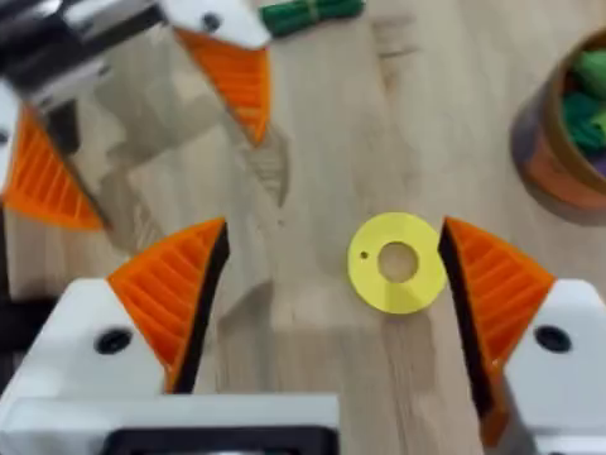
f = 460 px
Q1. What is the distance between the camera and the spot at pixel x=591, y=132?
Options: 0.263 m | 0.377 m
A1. 0.377 m

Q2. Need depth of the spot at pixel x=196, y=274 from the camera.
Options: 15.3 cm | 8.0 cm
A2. 15.3 cm

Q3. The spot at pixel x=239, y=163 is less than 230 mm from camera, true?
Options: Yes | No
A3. No

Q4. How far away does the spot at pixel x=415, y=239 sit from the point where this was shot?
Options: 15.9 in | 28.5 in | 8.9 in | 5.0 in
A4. 15.9 in

